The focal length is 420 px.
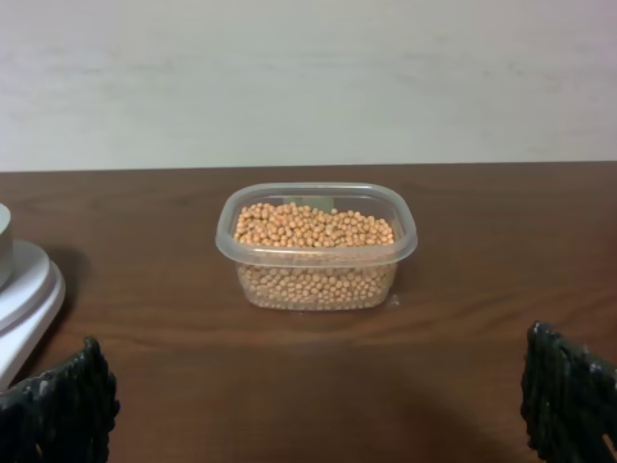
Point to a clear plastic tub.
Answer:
(314, 251)

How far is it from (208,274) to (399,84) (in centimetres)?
37.5

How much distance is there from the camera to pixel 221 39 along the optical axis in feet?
1.750

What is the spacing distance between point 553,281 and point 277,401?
0.285m

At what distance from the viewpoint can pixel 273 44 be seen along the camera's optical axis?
541 millimetres

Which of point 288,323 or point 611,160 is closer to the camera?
point 288,323

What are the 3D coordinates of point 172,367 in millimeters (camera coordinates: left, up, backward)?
(100, -100, -307)

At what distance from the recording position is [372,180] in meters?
0.585

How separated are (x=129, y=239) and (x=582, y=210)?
0.539 meters

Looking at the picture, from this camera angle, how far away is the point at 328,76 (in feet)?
1.858

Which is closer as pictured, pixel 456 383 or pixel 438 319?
pixel 456 383

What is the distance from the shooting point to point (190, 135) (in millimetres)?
595

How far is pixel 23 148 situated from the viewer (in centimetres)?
58.6

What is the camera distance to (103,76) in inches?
21.47

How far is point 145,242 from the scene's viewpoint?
447 millimetres

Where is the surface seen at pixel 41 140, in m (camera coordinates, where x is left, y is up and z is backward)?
(0.377, 0.128, -0.582)

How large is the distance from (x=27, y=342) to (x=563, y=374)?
341 mm

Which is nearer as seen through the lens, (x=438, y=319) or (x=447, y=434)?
(x=447, y=434)
